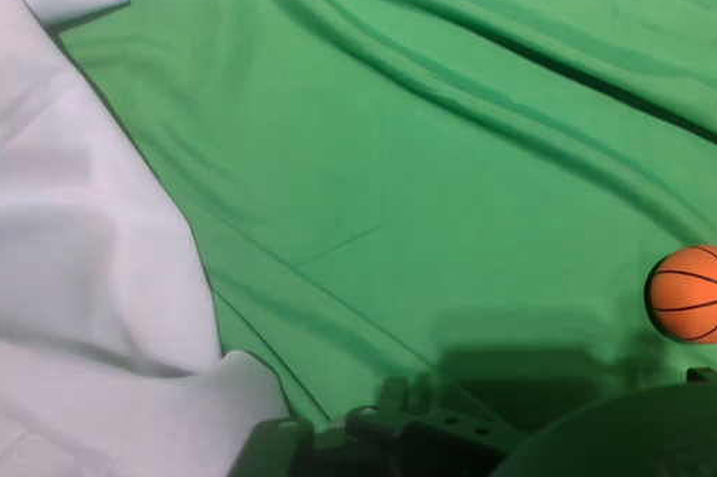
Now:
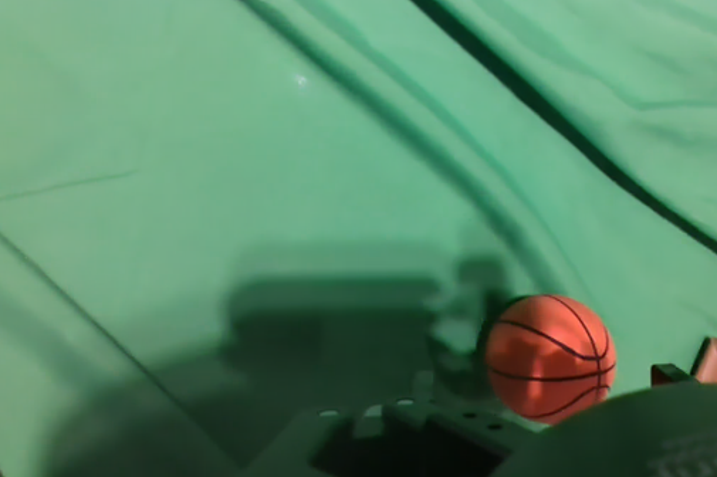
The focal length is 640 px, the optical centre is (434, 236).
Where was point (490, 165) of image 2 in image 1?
[621, 161]
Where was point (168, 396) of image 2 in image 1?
[433, 370]
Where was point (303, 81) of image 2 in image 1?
[474, 139]
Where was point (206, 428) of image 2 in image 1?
[462, 388]
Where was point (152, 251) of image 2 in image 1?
[403, 275]
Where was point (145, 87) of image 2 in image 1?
[377, 170]
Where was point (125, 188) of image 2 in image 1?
[379, 237]
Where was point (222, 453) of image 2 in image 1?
[477, 405]
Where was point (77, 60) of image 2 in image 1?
[335, 164]
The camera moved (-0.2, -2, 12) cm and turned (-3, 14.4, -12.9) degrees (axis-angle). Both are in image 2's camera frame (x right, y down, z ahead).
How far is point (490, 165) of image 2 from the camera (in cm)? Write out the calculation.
Match in image 1: (621, 161)
Lens distortion: small
With the camera's turn undone = (621, 161) rotated by (3, -14.4, 12.9) degrees = (472, 155)
Shift in x = 472 - 490 = -18 px
Pixels from centre = 472 - 434 = 38 px
Depth = (focal length * move right - pixels from centre * move ahead) / shift = (640 * (-0.2) - 38 * 12) / (-18) = (-128 - 456) / (-18) = -584 / (-18) = 32.4 cm
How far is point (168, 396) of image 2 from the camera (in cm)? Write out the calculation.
Match in image 1: (433, 370)
Lens distortion: small
With the camera's turn undone = (433, 370) rotated by (3, -14.4, 12.9) degrees = (243, 318)
Shift in y = 318 - 396 = -78 px
Pixels from centre = 318 - 236 = 82 px
Depth = (focal length * move down - pixels from centre * move ahead) / shift = (640 * (-2) - 82 * 12) / (-78) = (-1280 - 984) / (-78) = -2264 / (-78) = 29.0 cm
